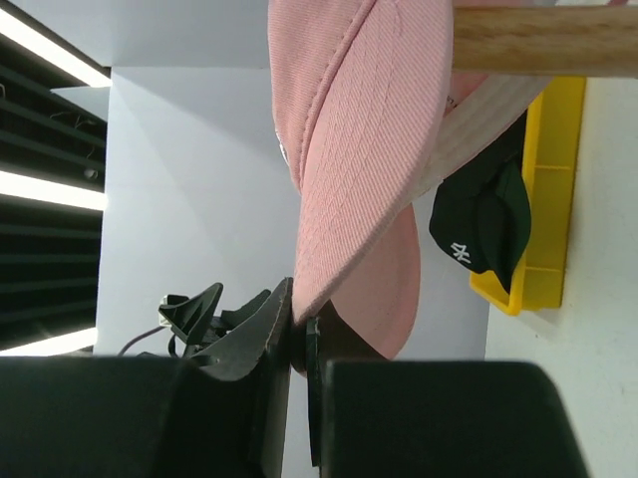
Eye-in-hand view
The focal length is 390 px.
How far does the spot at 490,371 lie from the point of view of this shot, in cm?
3.3 centimetres
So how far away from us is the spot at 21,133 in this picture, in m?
1.997 metres
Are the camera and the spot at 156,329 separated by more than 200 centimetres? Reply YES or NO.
NO
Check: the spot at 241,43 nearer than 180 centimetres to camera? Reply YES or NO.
YES
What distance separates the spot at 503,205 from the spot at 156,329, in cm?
80.3 centimetres
